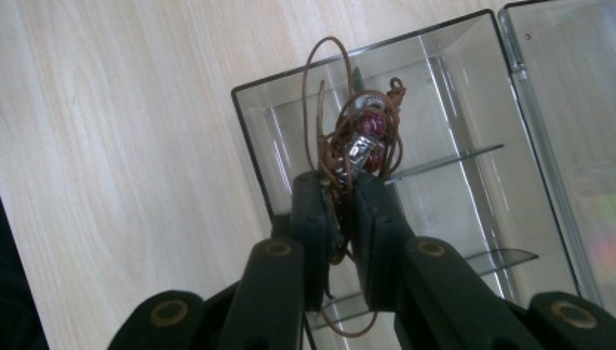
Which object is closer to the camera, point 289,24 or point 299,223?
point 299,223

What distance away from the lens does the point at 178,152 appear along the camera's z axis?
0.187 m

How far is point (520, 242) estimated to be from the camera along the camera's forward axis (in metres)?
0.190

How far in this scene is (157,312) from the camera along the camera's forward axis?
0.181 feet

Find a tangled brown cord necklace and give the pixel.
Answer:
(347, 144)

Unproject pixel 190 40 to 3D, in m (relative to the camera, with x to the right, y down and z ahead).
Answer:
(-0.069, -0.079, 0.188)

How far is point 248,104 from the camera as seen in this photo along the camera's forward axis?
0.170 m

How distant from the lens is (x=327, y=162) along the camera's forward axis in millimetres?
113

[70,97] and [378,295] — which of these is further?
[70,97]

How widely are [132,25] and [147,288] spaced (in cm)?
15.5

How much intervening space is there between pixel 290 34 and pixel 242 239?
0.123 m

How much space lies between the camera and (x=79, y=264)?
18.6 centimetres

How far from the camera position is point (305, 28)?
189 mm

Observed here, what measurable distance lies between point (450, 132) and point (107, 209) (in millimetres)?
206

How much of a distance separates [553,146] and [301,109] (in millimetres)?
153

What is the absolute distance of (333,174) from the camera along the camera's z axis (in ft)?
0.362

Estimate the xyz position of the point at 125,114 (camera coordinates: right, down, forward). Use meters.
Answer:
(-0.107, -0.035, 0.187)

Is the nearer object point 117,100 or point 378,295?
point 378,295
